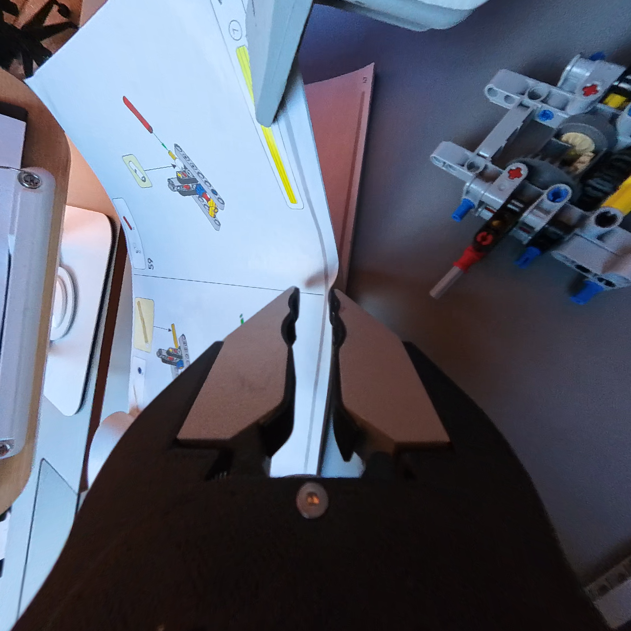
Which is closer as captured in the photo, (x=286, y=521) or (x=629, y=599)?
(x=286, y=521)

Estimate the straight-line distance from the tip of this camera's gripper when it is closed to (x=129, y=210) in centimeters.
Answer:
16.3

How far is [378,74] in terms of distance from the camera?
0.496ft

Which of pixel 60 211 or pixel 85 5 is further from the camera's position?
pixel 85 5

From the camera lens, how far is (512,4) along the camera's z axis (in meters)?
0.123

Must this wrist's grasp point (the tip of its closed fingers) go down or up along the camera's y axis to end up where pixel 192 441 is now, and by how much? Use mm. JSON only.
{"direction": "down", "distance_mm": 45}

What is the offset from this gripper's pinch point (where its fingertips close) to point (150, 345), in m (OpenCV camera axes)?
(-0.143, 0.041, 0.077)

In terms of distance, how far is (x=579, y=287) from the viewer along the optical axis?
4.31 inches

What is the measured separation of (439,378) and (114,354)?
0.984ft

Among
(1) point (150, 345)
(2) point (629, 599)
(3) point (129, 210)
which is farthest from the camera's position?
(1) point (150, 345)

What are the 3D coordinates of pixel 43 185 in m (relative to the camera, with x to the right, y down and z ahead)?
(-0.194, -0.093, 0.188)

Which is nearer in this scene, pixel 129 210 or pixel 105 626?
pixel 105 626

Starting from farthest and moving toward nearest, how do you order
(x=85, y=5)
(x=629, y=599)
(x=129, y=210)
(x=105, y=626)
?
(x=85, y=5) → (x=129, y=210) → (x=629, y=599) → (x=105, y=626)

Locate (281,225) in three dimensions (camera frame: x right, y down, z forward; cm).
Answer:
(-1.9, -5.1, 14.9)

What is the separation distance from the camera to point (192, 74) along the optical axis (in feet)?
0.377

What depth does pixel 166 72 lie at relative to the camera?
120mm

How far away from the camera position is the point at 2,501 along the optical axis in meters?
0.203

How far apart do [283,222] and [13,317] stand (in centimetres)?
20.6

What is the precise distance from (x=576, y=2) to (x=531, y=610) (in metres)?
0.207

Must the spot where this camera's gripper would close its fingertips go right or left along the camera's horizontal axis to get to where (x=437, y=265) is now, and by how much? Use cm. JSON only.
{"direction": "right", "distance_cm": 6.2}

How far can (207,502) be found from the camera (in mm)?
49

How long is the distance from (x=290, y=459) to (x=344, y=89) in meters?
0.225

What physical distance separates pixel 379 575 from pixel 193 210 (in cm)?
19.3

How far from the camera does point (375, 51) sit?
15.2cm

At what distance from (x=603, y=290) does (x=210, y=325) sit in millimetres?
213

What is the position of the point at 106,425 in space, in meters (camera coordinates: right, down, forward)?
(-0.175, 0.092, 0.222)

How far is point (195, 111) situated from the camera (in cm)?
12.7
